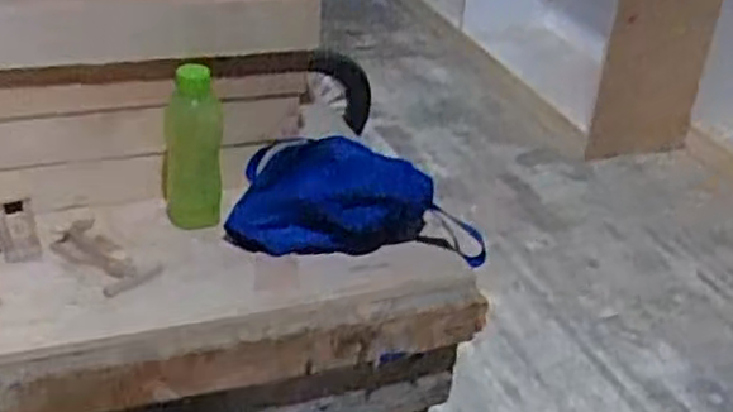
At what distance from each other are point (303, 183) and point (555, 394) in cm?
115.4

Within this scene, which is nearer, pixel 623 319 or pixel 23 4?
pixel 23 4

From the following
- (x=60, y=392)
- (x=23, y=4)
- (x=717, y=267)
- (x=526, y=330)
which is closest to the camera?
(x=60, y=392)

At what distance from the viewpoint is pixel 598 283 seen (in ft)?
8.13

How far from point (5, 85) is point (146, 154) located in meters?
0.20

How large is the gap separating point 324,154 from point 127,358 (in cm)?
37.2

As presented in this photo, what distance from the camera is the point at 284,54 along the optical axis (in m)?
1.28

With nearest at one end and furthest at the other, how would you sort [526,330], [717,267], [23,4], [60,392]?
[60,392] < [23,4] < [526,330] < [717,267]

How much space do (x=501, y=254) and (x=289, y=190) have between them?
5.008ft

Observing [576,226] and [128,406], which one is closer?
[128,406]

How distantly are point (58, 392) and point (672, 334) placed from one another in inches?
67.21

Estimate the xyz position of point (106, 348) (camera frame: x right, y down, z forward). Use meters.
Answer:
(-0.275, 0.151, 0.968)

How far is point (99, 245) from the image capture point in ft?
3.59

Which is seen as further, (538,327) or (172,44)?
(538,327)

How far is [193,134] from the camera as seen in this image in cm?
117.5

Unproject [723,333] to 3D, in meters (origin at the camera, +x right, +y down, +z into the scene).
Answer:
(0.885, 0.316, 2.280)

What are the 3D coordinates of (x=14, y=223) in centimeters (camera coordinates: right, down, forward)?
(-42.3, 2.1, 109.6)

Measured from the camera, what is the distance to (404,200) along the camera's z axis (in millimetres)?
1174

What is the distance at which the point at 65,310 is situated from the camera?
102.3 cm

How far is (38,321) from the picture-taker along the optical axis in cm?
100.3

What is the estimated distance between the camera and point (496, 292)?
2398 millimetres

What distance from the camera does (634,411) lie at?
6.674 ft

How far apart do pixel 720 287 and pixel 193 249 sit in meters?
1.75
